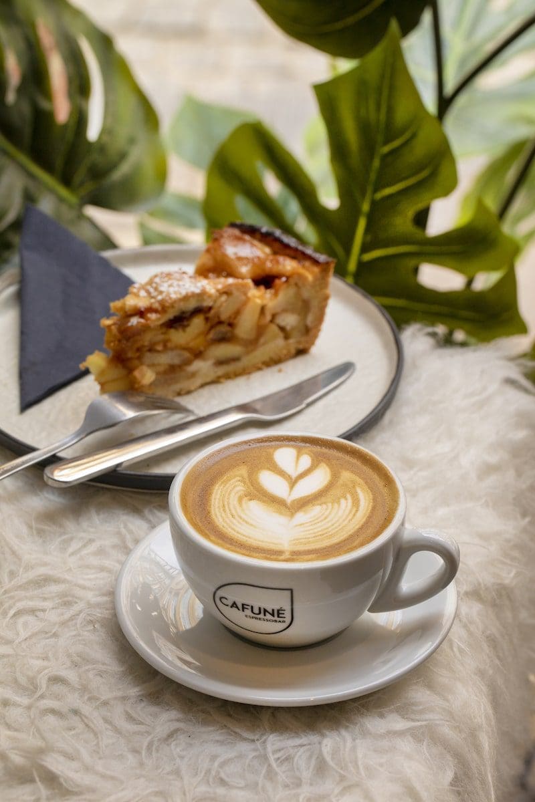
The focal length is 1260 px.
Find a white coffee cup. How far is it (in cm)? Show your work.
Location: (311, 582)
Edges: (184, 573), (453, 577)
Span in pixels = sqrt((453 - 184)^2 + (577 - 573)^2) = 269 px
Actual span ≈ 11.0 cm
Distance from the camera = focal length * actual span / span in pixels = 1260 * 11.0 / 269 = 51.5 cm
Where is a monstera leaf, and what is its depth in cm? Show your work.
Location: (377, 200)
Edges: (257, 123), (523, 327)
Span in pixels = sqrt((523 - 257)^2 + (327 - 123)^2) = 335 px
Actual span ≈ 22.4 cm
Distance from the camera = focal length * actual span / span in pixels = 1260 * 22.4 / 335 = 84.3 cm
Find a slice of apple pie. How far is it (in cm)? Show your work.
Location: (217, 314)
Edges: (91, 372), (332, 261)
Span in pixels = sqrt((332 - 91)^2 + (372 - 261)^2) = 265 px
Actual span ≈ 16.6 cm
Distance from the camera = focal length * actual span / span in pixels = 1260 * 16.6 / 265 = 78.9 cm
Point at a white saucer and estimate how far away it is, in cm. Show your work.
Location: (262, 667)
Edges: (118, 617), (426, 657)
Span in pixels = sqrt((426 - 118)^2 + (657 - 617)^2) = 311 px
Actual span ≈ 13.0 cm
Distance from the camera = focal length * actual span / span in pixels = 1260 * 13.0 / 311 = 52.7 cm
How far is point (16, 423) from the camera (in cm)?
69.6
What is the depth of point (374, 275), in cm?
87.0
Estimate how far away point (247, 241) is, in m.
0.815
